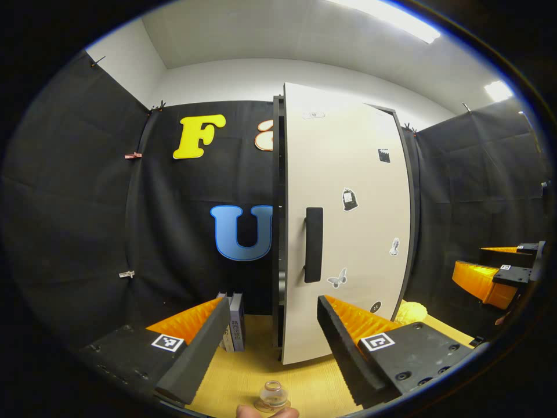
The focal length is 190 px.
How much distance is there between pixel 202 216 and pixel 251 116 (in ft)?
2.333

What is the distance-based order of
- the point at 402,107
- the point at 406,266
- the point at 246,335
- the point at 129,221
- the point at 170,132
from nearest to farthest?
the point at 406,266 → the point at 246,335 → the point at 129,221 → the point at 170,132 → the point at 402,107

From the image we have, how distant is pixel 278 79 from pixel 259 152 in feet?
2.494

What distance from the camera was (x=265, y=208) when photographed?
87.9cm

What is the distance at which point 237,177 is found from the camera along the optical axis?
90.4 cm

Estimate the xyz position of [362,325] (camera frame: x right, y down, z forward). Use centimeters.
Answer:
(5.4, 8.3, 8.6)

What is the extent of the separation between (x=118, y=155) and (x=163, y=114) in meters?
0.460

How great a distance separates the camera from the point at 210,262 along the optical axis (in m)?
0.837

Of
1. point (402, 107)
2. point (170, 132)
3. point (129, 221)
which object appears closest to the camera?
point (129, 221)

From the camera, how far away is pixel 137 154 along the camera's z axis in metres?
0.788

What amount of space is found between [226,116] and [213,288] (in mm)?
1097

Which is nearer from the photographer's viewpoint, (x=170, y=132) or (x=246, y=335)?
(x=246, y=335)

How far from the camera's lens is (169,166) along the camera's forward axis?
862 millimetres

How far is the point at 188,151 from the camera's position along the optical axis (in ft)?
2.911

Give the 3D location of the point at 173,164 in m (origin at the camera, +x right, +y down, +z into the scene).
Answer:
(-0.570, -0.277, 0.868)

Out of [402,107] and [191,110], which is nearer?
[191,110]

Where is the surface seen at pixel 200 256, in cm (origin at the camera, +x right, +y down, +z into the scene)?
(-38.4, 26.5, 83.1)

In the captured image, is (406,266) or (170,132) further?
(170,132)

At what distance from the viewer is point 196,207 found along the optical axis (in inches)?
33.75

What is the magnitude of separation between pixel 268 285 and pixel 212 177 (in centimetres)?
68.4

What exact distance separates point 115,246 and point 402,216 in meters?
1.153

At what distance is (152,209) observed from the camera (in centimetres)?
81.7

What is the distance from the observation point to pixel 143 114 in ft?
2.563
